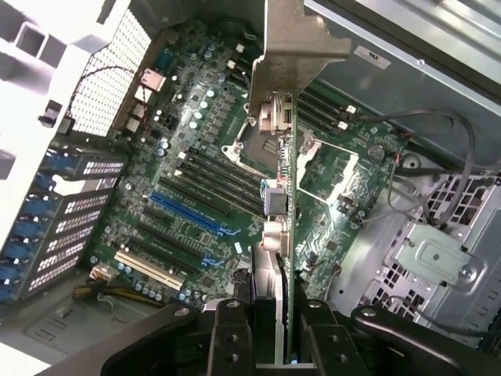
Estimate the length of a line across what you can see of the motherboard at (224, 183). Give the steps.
Real size ~ 30.7 cm
Edge pixels: (120, 130), (349, 247)
Size in pixels = sqrt((349 - 120)**2 + (247 - 130)**2) = 257 px
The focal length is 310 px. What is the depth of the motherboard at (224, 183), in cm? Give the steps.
Depth = focal length * real size / size in pixels = 310 * 30.7 / 257 = 37.0 cm
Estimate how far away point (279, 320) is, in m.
0.115
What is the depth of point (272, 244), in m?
0.141
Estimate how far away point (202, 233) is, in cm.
37.5
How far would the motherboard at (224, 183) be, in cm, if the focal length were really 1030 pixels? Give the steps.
Depth = focal length * real size / size in pixels = 1030 * 30.7 / 257 = 123.0 cm
